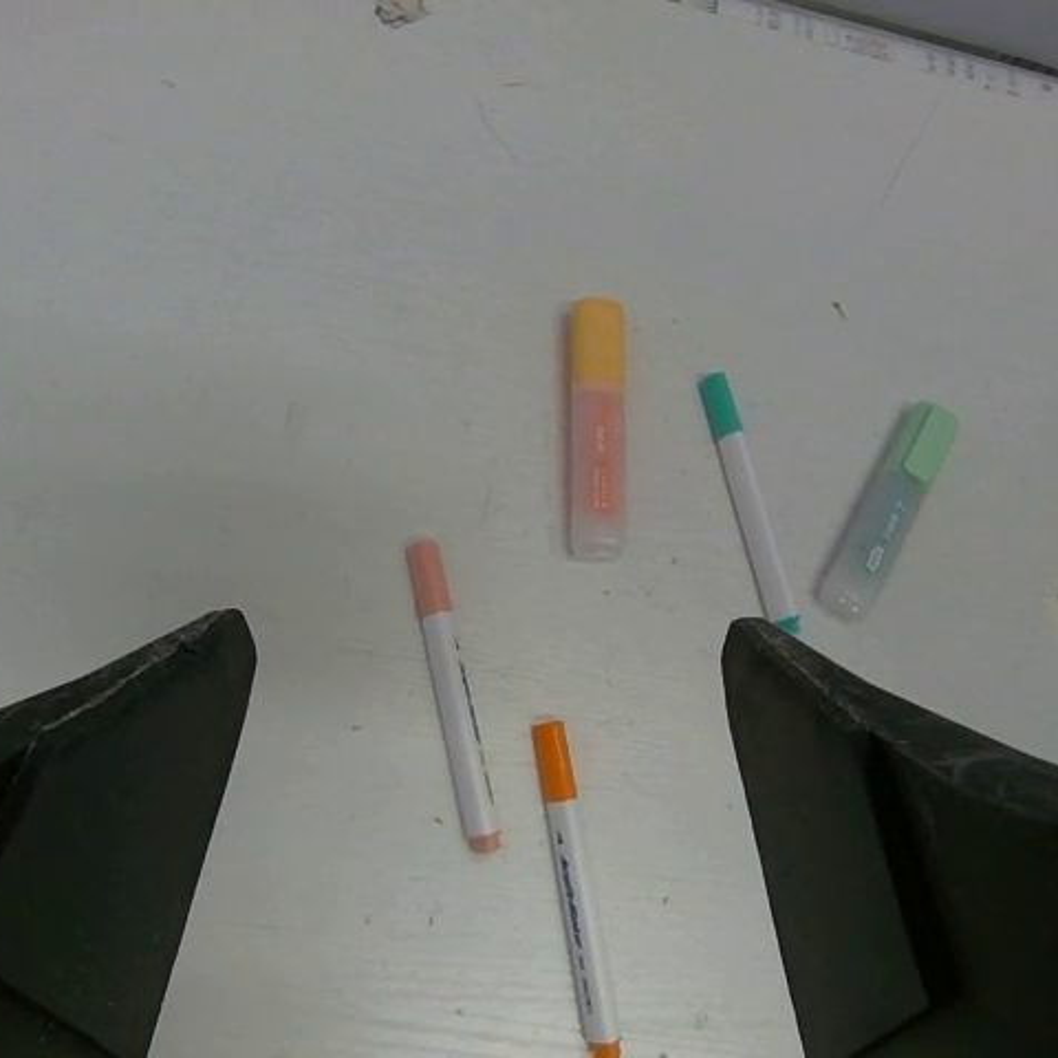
Teleop here, how wide is the orange highlighter at <598, 318> so I can set the jaws? In mm, please. Use a full sentence.
Width-wise, the orange highlighter at <598, 318> comes in at 24 mm.
Okay, and how long is the orange highlighter at <598, 318>? In mm, please. Use a full sentence.
The object referred to as the orange highlighter at <598, 318> is roughly 117 mm long.
